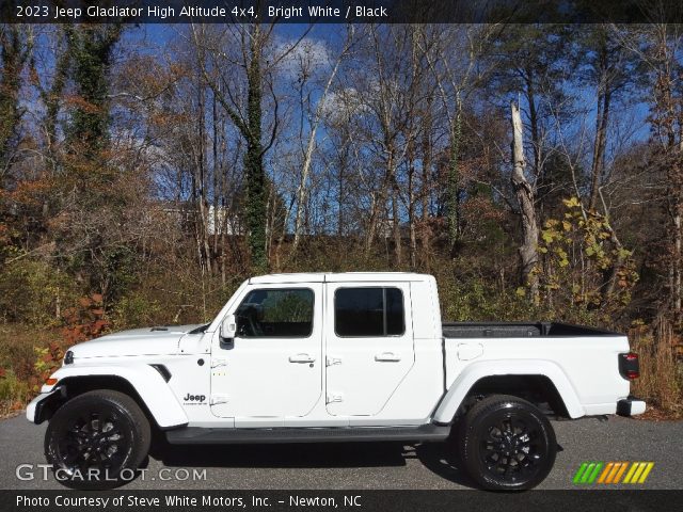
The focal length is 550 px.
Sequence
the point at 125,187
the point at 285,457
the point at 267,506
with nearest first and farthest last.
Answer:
the point at 267,506
the point at 285,457
the point at 125,187

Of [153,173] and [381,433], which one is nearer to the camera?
[381,433]

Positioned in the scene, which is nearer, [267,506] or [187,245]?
[267,506]

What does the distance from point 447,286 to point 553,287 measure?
1.99 metres

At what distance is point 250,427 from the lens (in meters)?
4.58

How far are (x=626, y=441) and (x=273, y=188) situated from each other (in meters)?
20.4

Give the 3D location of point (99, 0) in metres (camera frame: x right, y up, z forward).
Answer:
(-8.91, 9.42, 20.22)

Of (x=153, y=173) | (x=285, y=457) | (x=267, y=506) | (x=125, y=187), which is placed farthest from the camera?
(x=153, y=173)

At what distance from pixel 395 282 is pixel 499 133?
26485mm

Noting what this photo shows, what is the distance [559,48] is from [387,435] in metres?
28.8

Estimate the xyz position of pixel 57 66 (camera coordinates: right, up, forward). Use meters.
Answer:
(-10.71, 7.14, 20.66)

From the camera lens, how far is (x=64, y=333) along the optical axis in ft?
30.3

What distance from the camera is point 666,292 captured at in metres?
11.3

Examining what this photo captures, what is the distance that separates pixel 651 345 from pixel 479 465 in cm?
543

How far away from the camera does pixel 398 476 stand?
480cm

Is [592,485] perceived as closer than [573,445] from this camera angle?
Yes

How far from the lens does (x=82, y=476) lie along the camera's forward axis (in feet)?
14.7

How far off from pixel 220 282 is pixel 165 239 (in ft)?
16.7

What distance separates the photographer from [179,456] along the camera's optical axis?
5285 millimetres

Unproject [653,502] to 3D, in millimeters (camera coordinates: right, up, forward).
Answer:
(2406, -1904, 4227)

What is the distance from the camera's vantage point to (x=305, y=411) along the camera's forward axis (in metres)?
4.58

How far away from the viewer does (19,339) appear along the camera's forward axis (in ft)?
33.4

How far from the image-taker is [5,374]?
7887 mm
